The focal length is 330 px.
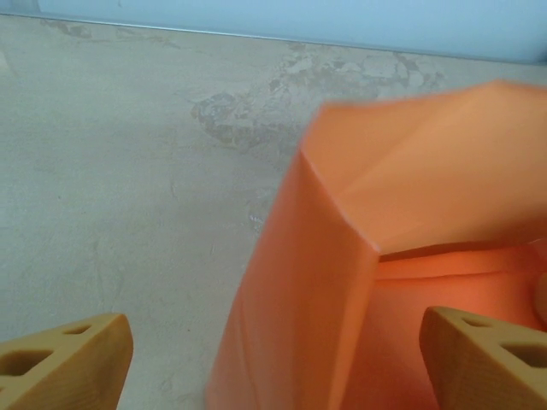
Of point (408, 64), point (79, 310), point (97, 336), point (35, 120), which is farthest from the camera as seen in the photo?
point (408, 64)

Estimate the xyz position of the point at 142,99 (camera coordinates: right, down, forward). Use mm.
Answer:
(-132, -107, 342)

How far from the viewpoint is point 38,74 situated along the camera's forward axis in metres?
0.33

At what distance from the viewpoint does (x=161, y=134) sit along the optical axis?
12.70 inches

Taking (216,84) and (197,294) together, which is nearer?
(197,294)

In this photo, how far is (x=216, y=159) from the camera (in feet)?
1.05

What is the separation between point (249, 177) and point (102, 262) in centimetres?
14.4

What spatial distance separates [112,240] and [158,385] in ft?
0.36

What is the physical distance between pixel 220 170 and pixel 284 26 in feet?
1.10

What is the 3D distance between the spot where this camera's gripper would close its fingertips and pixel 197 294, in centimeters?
16.7

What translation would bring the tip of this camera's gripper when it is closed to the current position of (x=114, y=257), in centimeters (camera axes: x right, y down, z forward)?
(-11.7, 0.7, 15.5)

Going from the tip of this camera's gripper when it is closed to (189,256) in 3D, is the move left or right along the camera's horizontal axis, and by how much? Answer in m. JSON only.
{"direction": "left", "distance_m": 0.064}

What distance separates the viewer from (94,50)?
0.37 m

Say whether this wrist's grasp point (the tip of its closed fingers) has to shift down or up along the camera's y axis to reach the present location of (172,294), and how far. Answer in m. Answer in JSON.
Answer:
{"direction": "down", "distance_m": 0.033}

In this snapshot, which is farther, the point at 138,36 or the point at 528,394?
the point at 138,36

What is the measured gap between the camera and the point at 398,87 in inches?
18.07

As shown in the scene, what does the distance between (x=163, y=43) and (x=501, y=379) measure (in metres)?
0.44

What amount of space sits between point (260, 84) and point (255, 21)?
18.2cm

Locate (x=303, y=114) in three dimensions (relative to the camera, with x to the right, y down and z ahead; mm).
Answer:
(39, -102, 384)

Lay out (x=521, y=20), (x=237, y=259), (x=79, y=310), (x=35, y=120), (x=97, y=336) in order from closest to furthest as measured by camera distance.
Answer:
1. (x=97, y=336)
2. (x=79, y=310)
3. (x=237, y=259)
4. (x=35, y=120)
5. (x=521, y=20)

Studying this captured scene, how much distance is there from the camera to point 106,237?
0.26 m

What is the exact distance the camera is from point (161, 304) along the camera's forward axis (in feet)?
0.78

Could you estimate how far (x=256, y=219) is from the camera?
0.965ft

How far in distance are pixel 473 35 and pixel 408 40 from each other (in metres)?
0.13

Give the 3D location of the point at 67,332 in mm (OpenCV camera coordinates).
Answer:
(-49, 31, 79)

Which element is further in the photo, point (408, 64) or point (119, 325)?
point (408, 64)

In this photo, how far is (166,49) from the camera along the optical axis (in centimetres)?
39.5
